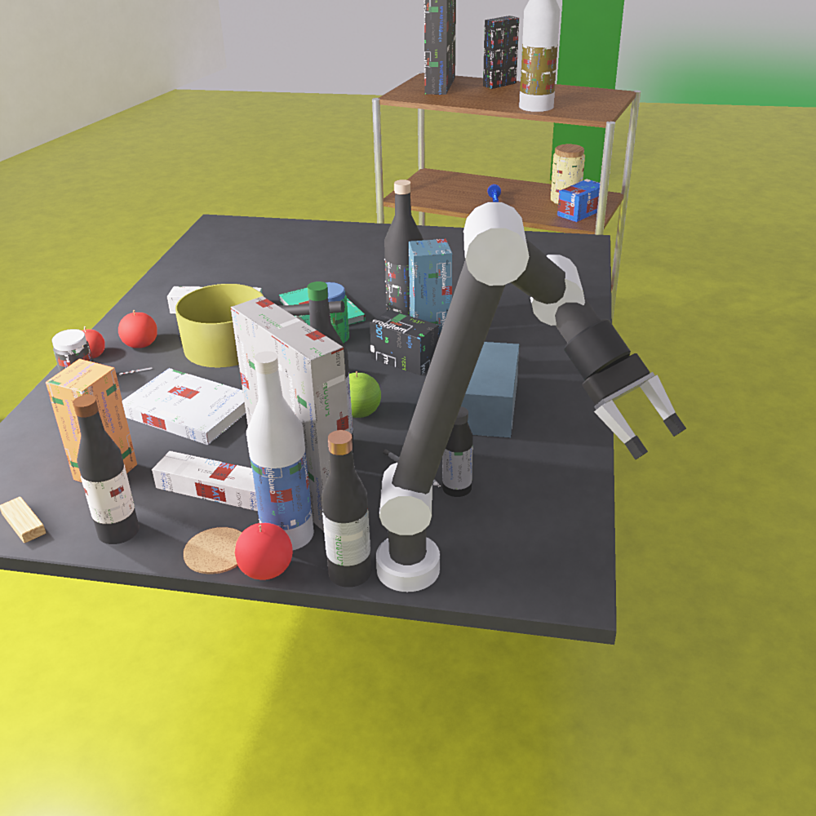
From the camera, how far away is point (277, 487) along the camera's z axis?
1225 millimetres

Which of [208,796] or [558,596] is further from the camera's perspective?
[208,796]

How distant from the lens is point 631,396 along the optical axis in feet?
9.095

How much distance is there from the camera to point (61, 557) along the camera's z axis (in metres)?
1.288

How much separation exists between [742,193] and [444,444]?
357.8 cm

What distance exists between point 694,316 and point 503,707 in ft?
6.085

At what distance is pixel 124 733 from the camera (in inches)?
70.65

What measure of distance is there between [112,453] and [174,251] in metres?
1.045

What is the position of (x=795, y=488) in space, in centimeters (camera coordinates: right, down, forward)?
(103.0, 21.4, 239.0)

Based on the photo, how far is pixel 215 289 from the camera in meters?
1.805

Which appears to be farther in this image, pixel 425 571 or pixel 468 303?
pixel 425 571

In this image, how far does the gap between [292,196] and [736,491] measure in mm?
2657

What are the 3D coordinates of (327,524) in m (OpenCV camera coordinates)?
(-0.105, 0.152, 1.179)

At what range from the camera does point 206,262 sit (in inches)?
83.53

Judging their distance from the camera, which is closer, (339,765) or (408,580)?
(408,580)

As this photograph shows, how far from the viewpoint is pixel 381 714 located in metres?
1.820

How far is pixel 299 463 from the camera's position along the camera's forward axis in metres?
1.223
